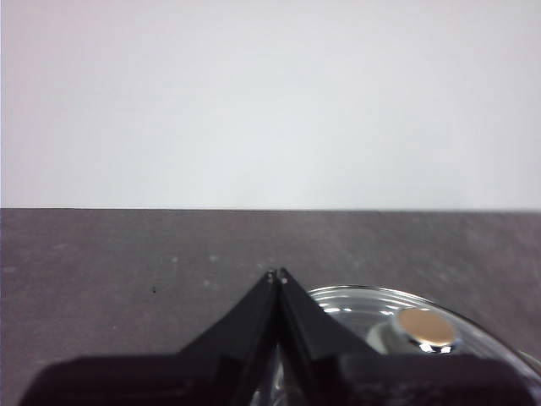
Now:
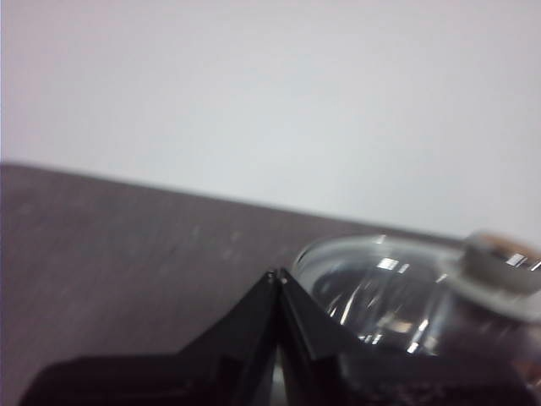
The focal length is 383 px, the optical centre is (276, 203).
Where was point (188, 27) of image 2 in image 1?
[134, 54]
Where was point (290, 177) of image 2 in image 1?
[261, 180]
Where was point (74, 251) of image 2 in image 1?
[61, 310]
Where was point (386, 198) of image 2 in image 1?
[357, 185]
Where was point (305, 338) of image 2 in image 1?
on the gripper
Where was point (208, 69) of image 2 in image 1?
[162, 92]
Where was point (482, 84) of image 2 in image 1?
[437, 63]
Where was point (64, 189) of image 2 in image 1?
[42, 234]
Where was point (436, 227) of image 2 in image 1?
[408, 203]
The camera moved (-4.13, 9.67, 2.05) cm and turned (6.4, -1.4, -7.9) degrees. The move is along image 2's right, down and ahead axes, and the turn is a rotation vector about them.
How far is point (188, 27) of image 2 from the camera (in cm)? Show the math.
Same point in image 1: (134, 54)
Lens distortion: small
With the camera's turn undone = (134, 54) rotated by (-6.4, 1.4, 7.9) degrees = (168, 86)
Disparity in y = 86 - 27 = 59 px
Pixels from centre = 86 - 203 = -117 px
Depth = (focal length · move down - pixels from centre · move ahead) / disparity = (383 · 9.67 - (-117) · 2.05) / 59 = (3703.61 - (-239.85)) / 59 = 3943.46 / 59 = 66.8 cm
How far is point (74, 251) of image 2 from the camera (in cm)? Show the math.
Same point in image 1: (61, 310)
Lens distortion: small
With the camera's turn undone = (61, 310) rotated by (-6.4, 1.4, 7.9) degrees = (50, 325)
Disparity in y = 325 - 251 = 74 px
Pixels from centre = 325 - 203 = 122 px
Depth = (focal length · move down - pixels from centre · move ahead) / disparity = (383 · 9.67 - 122 · 2.05) / 74 = (3703.61 - 250.1) / 74 = 3453.51 / 74 = 46.7 cm
